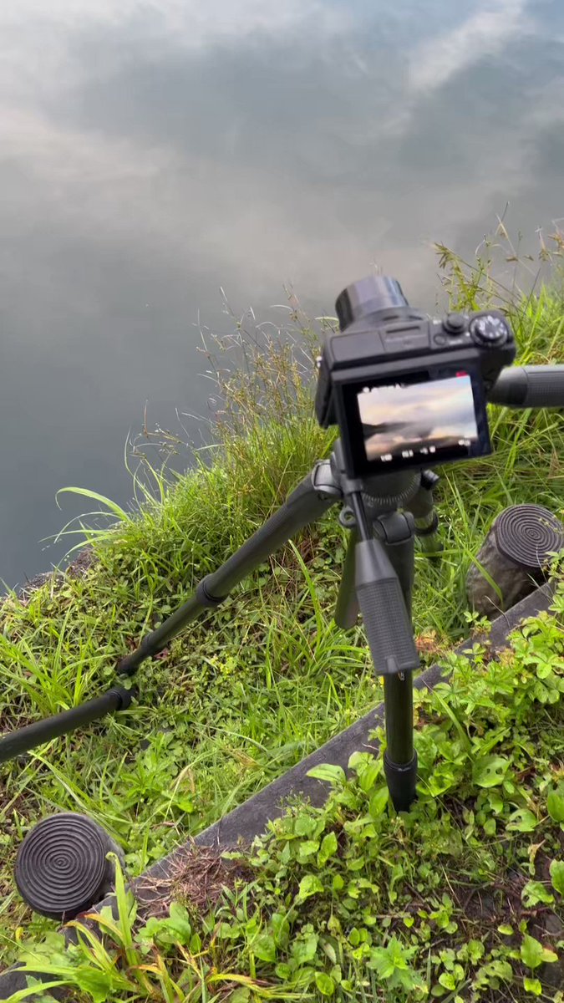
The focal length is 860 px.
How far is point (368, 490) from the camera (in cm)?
60.1
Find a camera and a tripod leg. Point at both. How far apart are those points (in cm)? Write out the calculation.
Camera: pixel (408, 380), depth ≈ 52.0 cm
Tripod leg: pixel (400, 698), depth ≈ 66.9 cm
Gap across the image ≈ 22.7 cm
Depth gap = 66.9 − 52.0 = 14.9 cm
Total distance = √(gap across the image² + depth gap²) = √(22.7² + 14.9²) = 27.2 cm
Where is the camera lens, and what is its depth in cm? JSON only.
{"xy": [368, 297], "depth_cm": 57.8}
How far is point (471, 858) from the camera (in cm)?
78.2
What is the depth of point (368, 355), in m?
0.52
